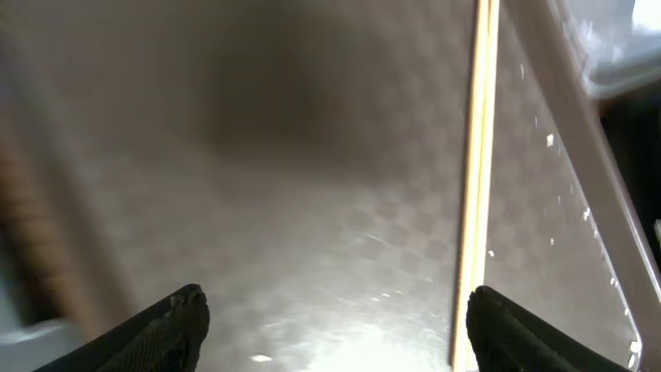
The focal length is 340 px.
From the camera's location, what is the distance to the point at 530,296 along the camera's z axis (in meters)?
0.202

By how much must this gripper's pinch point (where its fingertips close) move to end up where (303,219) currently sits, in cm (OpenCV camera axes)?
(-1.6, -1.5, 9.7)

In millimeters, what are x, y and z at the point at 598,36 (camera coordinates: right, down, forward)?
(158, -89, 198)

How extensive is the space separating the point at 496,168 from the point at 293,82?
0.427ft

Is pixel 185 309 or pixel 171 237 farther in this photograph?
pixel 171 237

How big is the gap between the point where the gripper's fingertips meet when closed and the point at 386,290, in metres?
0.110

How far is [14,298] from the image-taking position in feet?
0.554

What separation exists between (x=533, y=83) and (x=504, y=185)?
6.4 cm

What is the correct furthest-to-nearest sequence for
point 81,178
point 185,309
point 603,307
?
point 603,307 > point 81,178 > point 185,309

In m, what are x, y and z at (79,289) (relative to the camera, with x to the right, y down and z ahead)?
(-0.140, 0.057, 0.183)

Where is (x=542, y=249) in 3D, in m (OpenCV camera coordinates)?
(0.127, 0.038, 0.202)

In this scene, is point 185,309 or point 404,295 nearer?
point 185,309

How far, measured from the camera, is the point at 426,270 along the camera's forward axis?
0.198 meters

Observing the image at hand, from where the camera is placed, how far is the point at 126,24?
18.3cm

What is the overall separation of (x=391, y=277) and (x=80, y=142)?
191 mm

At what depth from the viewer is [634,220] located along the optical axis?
7.91 inches

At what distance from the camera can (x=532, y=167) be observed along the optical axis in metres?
0.202

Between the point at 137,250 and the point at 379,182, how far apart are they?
5.56 inches

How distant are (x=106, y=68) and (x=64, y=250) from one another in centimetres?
10.3

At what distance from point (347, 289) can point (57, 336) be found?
0.159m

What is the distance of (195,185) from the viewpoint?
0.616 feet

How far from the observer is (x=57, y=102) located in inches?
7.13

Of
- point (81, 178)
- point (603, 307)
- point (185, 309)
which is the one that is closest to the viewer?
point (185, 309)

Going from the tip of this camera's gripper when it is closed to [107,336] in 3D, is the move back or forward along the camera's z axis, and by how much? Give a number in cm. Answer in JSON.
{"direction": "back", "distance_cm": 3.2}

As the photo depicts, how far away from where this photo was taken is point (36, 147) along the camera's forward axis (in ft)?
0.591

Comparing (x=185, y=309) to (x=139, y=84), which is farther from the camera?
(x=139, y=84)

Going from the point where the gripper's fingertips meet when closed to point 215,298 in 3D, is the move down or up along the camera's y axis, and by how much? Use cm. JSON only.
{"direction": "down", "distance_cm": 2.9}
